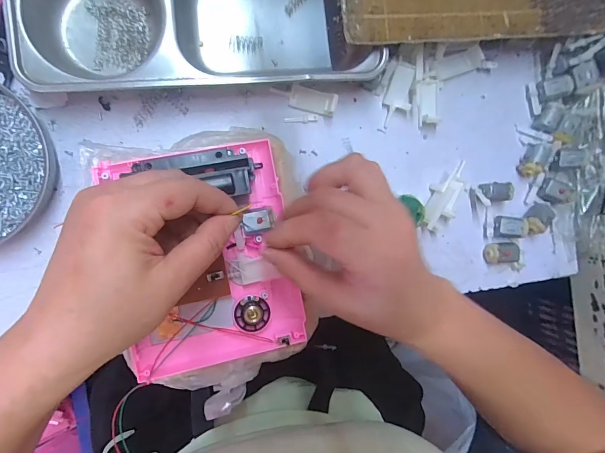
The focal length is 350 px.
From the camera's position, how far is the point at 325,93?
312mm

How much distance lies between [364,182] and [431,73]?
18.5 cm

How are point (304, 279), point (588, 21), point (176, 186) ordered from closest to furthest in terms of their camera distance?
point (176, 186) < point (304, 279) < point (588, 21)

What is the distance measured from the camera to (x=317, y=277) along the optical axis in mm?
219

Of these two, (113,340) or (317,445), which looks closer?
(113,340)

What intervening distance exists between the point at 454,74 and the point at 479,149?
0.075 metres

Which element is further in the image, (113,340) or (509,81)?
(509,81)

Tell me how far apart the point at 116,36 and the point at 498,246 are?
0.383 m

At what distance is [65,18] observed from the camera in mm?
267

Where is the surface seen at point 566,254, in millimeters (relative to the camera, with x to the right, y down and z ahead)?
(261, 28, 373)

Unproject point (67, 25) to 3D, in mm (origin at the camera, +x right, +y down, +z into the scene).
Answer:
(-190, -162, 268)

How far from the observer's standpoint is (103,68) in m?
0.278

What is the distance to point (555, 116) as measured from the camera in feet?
1.132

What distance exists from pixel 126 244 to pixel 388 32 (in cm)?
25.0

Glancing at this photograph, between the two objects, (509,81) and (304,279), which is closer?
(304,279)

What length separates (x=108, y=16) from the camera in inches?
10.84

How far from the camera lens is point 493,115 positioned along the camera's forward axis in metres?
0.355

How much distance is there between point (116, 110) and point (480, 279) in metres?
0.368

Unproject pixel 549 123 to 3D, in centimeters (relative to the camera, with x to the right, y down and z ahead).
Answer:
(22.5, -9.5, 34.4)

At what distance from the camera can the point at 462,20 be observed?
0.297 m

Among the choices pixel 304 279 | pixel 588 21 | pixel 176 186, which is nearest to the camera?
pixel 176 186

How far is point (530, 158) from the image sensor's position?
1.144ft

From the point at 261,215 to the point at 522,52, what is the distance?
300mm
